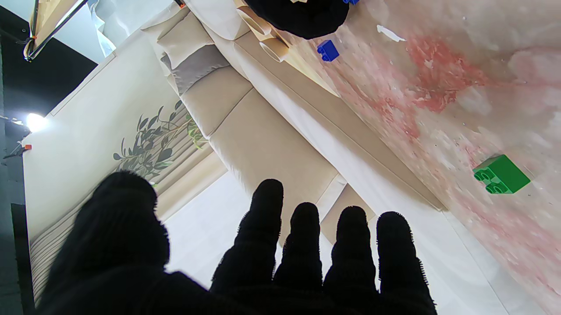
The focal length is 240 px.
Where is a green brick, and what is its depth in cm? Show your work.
Position in the image: (500, 174)
Edge pixels: (486, 189), (514, 164)
Apparent span = √((514 - 486)² + (189 - 164)²) = 38 px
Actual span ≈ 3.4 cm
Distance = focal length · actual span / apparent span = 240 · 3.4 / 38 = 21.5 cm
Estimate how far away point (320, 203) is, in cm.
56.5
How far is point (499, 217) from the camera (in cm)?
31.4
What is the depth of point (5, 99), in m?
2.26
